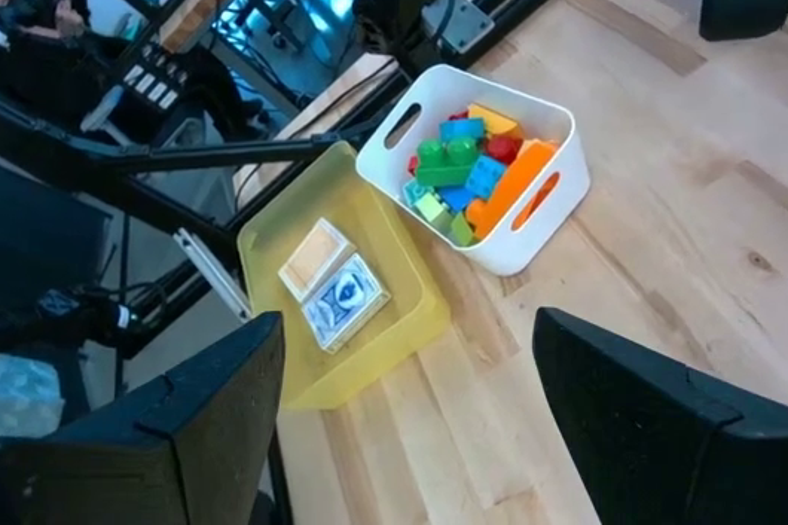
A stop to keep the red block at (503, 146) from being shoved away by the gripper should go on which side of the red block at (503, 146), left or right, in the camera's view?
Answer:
right
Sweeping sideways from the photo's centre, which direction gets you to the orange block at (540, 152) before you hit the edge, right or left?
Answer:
right
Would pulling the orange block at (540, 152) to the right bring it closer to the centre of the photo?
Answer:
no
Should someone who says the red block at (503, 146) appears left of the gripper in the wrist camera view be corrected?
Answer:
yes
